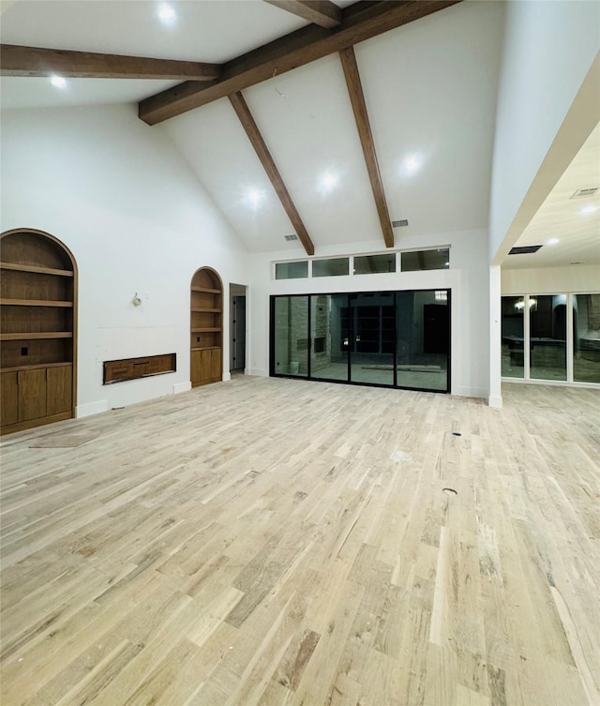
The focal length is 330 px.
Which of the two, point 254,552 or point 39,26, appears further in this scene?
point 39,26

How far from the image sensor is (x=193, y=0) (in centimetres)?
333

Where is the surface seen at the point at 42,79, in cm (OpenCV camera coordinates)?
(-289, -307, 367)

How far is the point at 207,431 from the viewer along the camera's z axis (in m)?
4.18

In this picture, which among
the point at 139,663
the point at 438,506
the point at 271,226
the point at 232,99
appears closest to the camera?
the point at 139,663

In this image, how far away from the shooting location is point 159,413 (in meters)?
5.04

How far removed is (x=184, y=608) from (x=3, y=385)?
157 inches

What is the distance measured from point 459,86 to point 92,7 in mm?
4308

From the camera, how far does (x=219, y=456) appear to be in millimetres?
3408

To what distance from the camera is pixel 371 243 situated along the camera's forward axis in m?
7.00

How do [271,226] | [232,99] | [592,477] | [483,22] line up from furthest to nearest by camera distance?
[271,226], [232,99], [483,22], [592,477]

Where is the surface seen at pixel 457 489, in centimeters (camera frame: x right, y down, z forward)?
(133, 115, 274)

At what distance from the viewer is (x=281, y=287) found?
8.09 m

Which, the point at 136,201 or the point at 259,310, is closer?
the point at 136,201

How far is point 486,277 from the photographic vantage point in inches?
239

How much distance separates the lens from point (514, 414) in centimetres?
496

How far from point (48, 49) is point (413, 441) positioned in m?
5.81

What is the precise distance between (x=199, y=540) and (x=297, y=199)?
631 cm

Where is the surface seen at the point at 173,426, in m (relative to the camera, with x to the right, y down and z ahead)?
(-1.70, 0.98, 4.40)

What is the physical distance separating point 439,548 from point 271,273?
7.17 meters

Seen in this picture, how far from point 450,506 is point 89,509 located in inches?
107

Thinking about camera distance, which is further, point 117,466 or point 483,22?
point 483,22

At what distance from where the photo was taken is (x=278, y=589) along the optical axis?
1704mm
